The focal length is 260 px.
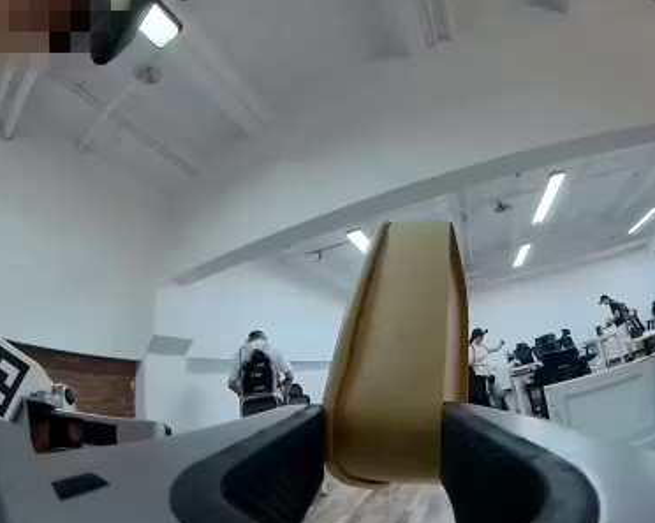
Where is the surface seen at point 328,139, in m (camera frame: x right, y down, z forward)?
(-0.015, -0.910, 1.937)

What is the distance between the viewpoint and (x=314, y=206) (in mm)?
1801

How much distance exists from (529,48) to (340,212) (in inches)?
77.74

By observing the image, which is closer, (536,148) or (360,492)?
(536,148)

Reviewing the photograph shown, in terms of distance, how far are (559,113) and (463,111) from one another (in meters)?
0.626

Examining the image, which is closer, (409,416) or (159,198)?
(409,416)

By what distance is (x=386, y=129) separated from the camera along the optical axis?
1717 mm

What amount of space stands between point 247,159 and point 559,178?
3.439m

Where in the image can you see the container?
[393, 347]

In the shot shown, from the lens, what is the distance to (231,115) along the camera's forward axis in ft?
7.381

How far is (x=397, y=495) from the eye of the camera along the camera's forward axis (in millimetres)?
1839

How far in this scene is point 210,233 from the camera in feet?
7.458

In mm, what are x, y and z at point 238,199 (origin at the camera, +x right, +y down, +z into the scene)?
(-741, -506, 2213)

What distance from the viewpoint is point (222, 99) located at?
2106mm

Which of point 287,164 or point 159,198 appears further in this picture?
point 159,198

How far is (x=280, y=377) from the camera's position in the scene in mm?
2513

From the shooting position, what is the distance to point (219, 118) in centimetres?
236.4

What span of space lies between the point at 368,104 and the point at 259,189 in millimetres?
1064
